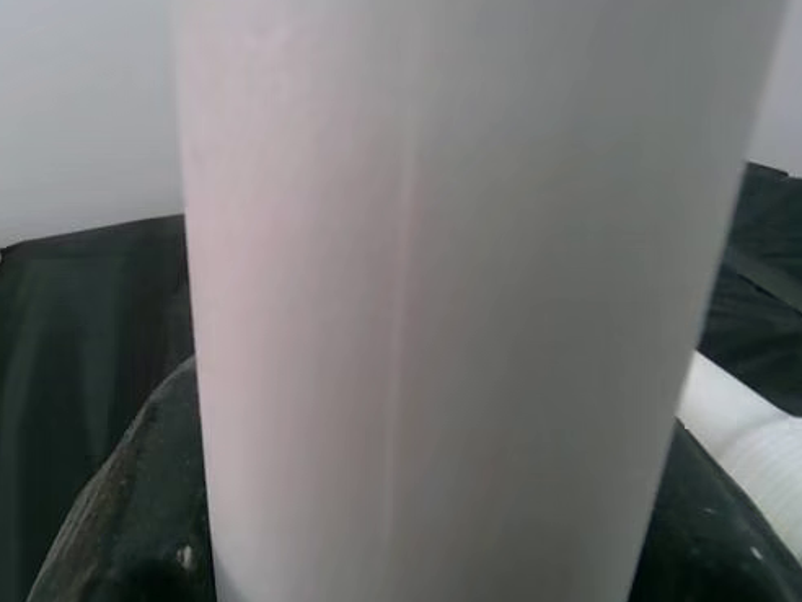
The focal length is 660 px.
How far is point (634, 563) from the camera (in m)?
0.060
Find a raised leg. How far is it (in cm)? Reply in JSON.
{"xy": [483, 268], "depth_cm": 5.0}
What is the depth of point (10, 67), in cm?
55.8
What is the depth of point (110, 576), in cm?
5.4
